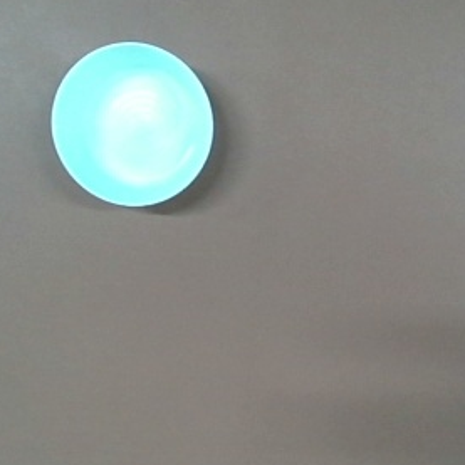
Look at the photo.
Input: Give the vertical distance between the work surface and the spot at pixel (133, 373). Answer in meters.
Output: 0.000
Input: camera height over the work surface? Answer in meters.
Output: 0.539
